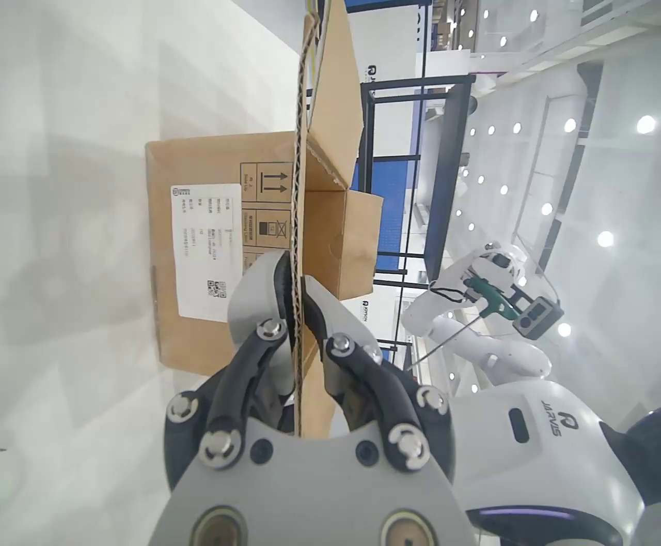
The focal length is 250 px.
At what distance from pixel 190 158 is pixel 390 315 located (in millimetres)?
3723

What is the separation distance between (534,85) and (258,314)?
6.315 metres

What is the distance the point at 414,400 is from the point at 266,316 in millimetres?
60

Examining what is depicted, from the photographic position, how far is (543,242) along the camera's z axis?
13.162 ft

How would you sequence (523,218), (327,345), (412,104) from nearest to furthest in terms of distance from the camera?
(327,345), (412,104), (523,218)

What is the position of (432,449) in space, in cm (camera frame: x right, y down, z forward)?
(2.9, 4.3, 6.0)

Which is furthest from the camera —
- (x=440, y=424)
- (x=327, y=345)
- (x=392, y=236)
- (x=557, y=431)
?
(x=392, y=236)

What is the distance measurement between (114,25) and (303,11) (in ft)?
9.687

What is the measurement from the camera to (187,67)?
0.833 feet

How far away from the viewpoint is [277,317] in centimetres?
9.8

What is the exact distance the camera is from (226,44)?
0.310 metres

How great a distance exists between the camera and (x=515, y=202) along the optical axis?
4.478 m

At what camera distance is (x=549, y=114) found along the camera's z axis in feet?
12.120

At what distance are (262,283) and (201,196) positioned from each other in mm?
149

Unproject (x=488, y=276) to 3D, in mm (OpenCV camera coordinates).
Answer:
(272, -1, 382)

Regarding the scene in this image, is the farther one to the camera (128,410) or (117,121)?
(128,410)

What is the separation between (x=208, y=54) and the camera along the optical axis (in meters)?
0.280

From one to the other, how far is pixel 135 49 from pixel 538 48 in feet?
18.657

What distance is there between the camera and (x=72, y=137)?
162 mm

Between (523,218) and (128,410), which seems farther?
(523,218)

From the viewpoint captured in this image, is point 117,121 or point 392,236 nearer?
point 117,121

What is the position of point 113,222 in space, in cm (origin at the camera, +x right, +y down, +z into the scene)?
(-16.8, -4.6, 19.9)

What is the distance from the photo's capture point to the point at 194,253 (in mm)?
225
